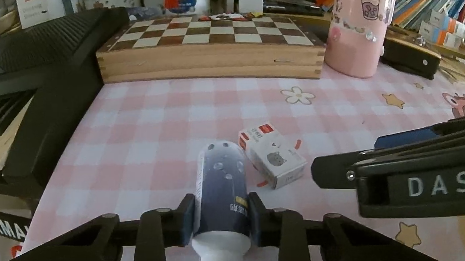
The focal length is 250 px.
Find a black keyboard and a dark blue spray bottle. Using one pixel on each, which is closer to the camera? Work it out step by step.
Black keyboard: pixel (23, 83), depth ~ 26.0 cm
Dark blue spray bottle: pixel (223, 183), depth ~ 13.8 cm
Depths: 13.8 < 26.0
Closer to the camera: dark blue spray bottle
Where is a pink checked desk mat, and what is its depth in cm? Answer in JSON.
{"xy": [163, 123], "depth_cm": 23.7}
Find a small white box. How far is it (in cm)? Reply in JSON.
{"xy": [272, 159], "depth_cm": 18.1}
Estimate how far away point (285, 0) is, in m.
0.401
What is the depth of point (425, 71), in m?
0.327
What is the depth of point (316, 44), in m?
0.276
